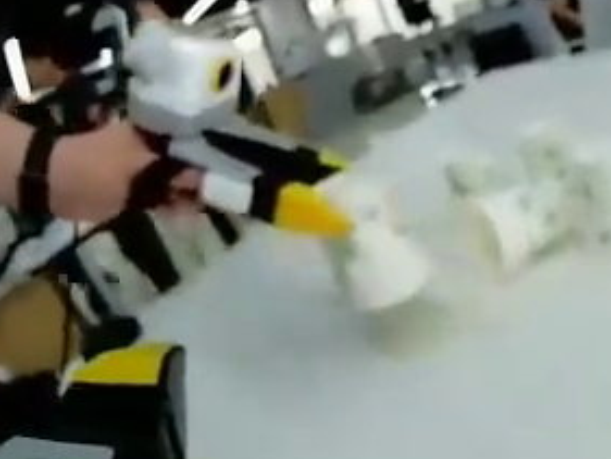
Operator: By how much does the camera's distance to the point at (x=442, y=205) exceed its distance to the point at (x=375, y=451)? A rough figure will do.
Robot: 272 mm.
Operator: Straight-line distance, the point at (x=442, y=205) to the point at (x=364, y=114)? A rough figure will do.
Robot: 5068 mm.
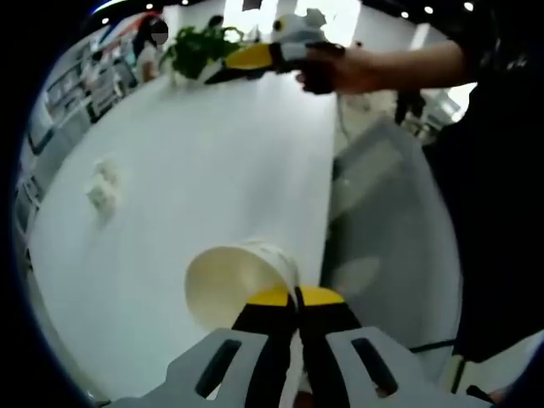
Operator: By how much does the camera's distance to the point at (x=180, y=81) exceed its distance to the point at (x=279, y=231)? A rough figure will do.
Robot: 343 mm.
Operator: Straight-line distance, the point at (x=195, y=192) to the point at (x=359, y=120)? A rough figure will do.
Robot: 2379 mm.
